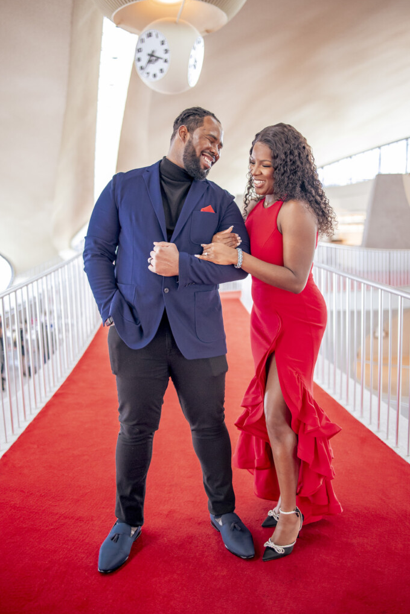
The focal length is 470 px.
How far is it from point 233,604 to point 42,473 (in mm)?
1352

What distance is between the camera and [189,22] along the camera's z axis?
419cm

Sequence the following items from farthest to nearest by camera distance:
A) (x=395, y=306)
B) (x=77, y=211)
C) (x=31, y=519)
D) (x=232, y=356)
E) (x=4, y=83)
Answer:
(x=77, y=211) > (x=395, y=306) > (x=4, y=83) > (x=232, y=356) > (x=31, y=519)

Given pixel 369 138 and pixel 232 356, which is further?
pixel 369 138

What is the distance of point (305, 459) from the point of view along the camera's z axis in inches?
74.5

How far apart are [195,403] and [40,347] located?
2426mm

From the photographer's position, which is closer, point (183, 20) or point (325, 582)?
point (325, 582)

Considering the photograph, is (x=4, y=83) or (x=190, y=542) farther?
(x=4, y=83)

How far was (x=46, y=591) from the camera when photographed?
168 cm

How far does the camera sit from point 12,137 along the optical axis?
963cm

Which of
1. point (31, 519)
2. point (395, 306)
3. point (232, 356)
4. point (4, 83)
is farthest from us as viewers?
point (395, 306)

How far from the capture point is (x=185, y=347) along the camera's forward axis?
1838mm

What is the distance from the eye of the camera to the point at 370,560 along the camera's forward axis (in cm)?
184

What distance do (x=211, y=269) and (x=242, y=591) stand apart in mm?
1165

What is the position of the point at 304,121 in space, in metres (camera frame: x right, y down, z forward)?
(3.34, -6.26, 15.98)

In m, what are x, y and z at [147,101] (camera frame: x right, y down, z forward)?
(-1.35, -4.78, 11.01)

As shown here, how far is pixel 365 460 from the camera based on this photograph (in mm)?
2678

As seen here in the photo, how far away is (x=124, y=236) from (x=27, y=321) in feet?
6.81

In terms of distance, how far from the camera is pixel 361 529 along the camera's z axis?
2.05 metres

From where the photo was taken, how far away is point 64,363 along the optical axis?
445 centimetres

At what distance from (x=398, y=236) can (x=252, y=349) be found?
1463 cm

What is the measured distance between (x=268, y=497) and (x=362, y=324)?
171 centimetres

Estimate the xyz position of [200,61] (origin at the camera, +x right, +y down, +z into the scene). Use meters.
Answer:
(-0.06, -3.18, 6.14)
